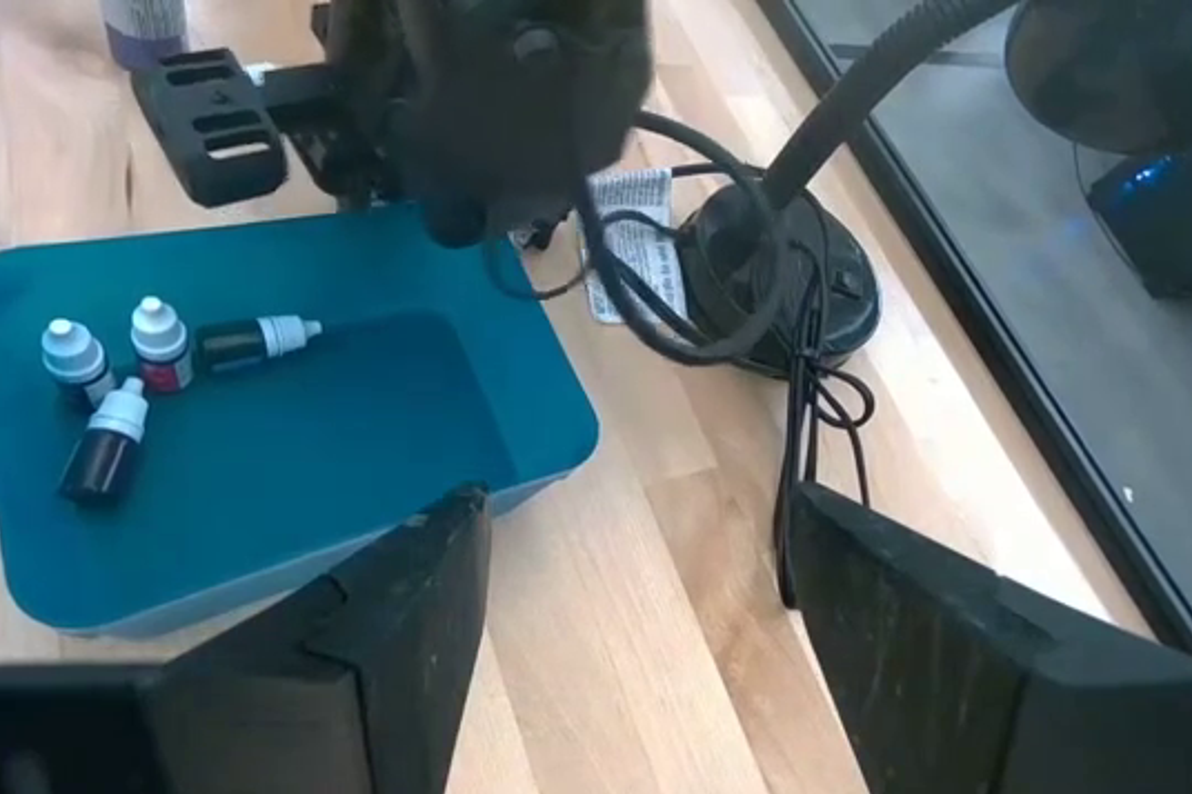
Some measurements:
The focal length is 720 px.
The breadth of the white nozzle cap near [74, 354] is about 0.02 m.
